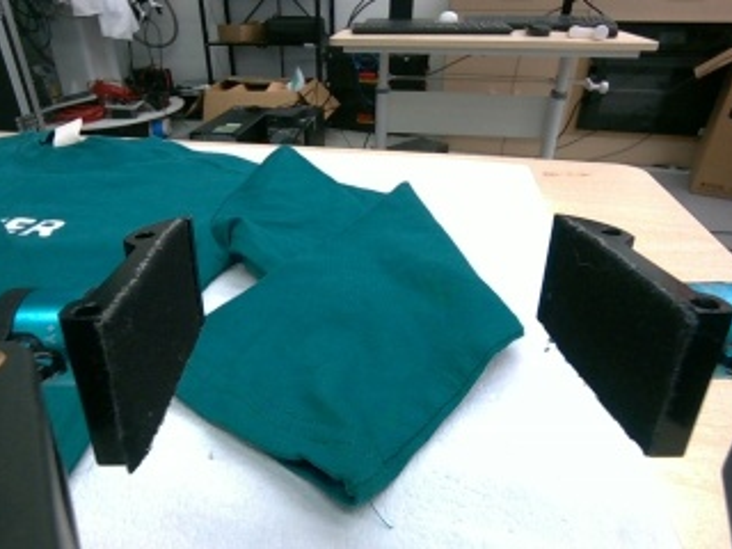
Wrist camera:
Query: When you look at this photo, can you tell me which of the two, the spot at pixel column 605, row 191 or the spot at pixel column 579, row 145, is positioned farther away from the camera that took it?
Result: the spot at pixel column 579, row 145
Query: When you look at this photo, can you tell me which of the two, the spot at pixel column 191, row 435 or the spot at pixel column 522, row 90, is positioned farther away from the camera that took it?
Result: the spot at pixel column 522, row 90
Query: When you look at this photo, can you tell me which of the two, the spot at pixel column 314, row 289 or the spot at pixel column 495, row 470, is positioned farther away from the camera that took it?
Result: the spot at pixel column 314, row 289
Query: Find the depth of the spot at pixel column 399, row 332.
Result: around 21.5 centimetres
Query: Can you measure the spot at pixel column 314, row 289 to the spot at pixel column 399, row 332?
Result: around 5.1 centimetres
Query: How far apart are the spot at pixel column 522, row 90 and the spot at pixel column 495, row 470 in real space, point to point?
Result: around 265.9 centimetres
